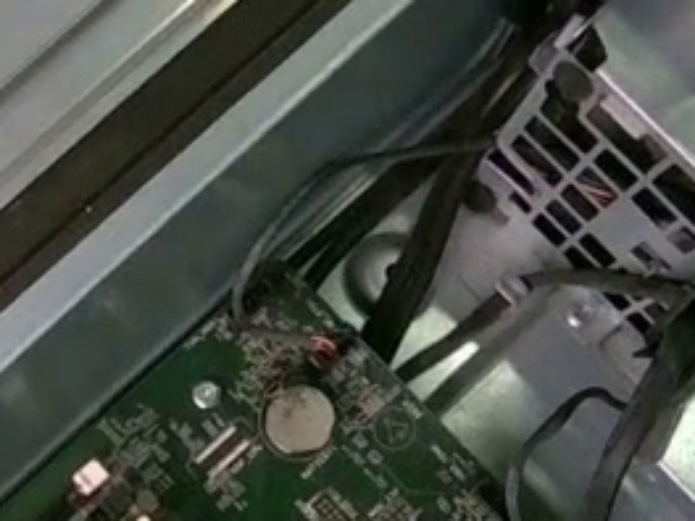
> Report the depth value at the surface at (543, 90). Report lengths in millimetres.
272 mm
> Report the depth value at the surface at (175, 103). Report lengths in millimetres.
162 mm
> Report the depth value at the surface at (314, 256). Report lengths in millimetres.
332 mm
